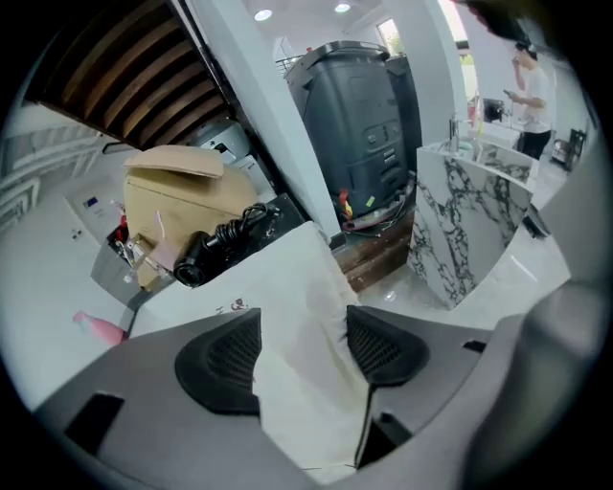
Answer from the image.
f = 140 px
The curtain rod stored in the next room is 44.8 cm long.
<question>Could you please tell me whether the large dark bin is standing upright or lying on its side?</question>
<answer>The large dark bin is standing upright.</answer>
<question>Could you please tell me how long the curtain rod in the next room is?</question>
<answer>The curtain rod in the next room is 44.8 cm long.</answer>
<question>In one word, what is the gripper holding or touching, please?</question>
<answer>Cloth</answer>
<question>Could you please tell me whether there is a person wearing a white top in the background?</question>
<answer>Yes, there is a person in a white top in the background.</answer>
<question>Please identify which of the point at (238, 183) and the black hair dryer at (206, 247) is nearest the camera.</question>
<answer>black hair dryer at (206, 247)</answer>
